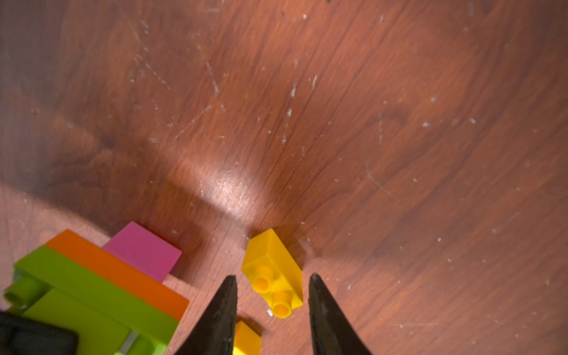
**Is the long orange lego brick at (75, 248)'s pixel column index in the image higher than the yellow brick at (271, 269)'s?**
No.

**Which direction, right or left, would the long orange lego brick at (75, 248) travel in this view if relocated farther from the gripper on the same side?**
Left.

